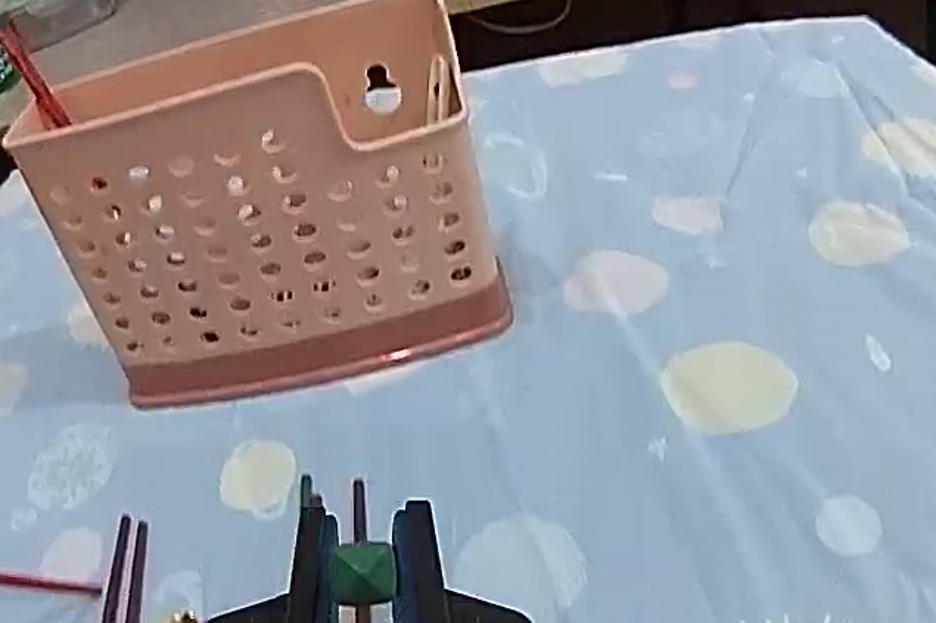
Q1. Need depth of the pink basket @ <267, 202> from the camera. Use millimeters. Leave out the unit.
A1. 358

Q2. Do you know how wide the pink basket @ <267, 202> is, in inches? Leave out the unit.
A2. 6.9

